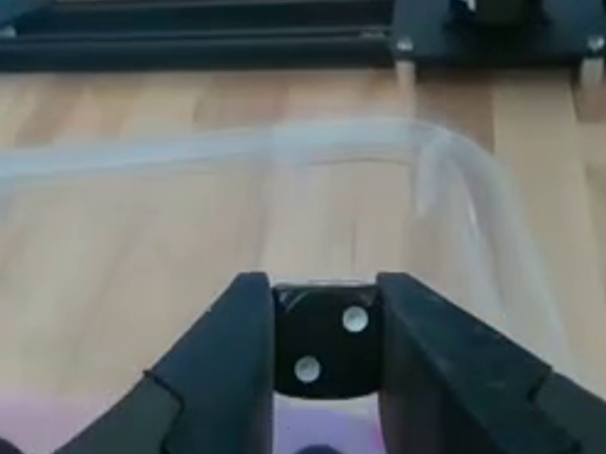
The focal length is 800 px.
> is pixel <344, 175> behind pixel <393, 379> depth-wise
yes
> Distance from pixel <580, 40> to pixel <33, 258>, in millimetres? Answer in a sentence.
It comes to 324mm.
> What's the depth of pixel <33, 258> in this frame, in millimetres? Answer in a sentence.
The camera is 403mm from pixel <33, 258>.
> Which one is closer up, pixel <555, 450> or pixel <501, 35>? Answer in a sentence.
Pixel <555, 450> is nearer the lens.
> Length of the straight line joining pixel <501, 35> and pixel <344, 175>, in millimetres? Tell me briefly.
Approximately 133mm.
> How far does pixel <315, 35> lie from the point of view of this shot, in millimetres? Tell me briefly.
Estimated at 516mm.
